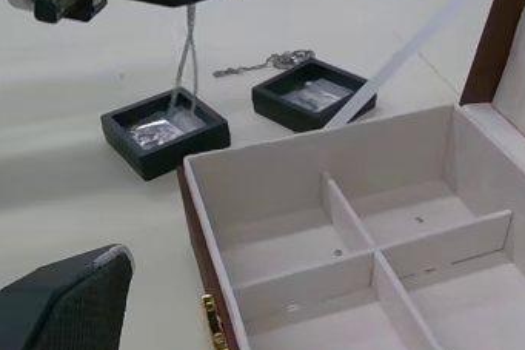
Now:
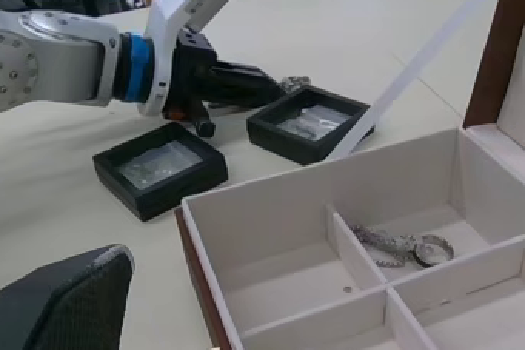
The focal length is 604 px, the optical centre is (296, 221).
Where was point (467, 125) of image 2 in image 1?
[463, 103]
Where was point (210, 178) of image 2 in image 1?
[212, 142]
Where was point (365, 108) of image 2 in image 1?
[364, 82]
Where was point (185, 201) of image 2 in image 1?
[187, 160]
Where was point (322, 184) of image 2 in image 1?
[319, 151]
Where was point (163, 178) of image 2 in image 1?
[168, 140]
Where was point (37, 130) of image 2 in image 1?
[48, 89]
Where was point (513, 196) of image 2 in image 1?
[501, 172]
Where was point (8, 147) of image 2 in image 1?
[19, 103]
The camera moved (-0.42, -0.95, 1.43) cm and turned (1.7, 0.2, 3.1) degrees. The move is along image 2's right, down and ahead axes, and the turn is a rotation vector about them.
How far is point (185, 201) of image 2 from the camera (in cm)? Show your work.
In image 1: (187, 160)
Lens distortion: small
Corrected for the turn = (187, 160) rotated by (-1.7, -0.2, -3.1) degrees = (182, 184)
Parallax in y = 184 − 201 = -17 px
Pixels from centre = 184 − 221 = -37 px
Depth = (focal length × move down − pixels from centre × move ahead) ÷ parallax = (604 × (-0.95) − (-37) × 1.43) ÷ (-17) = (-573.8 − (-52.91)) ÷ (-17) = -520.89 ÷ (-17) = 30.6 cm
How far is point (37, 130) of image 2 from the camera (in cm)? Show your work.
In image 1: (48, 89)
Lens distortion: small
Corrected for the turn = (48, 89) rotated by (-1.7, -0.2, -3.1) degrees = (41, 121)
Parallax in y = 121 − 130 = -9 px, too small to triangulate
Depth ≈ 48.8 cm
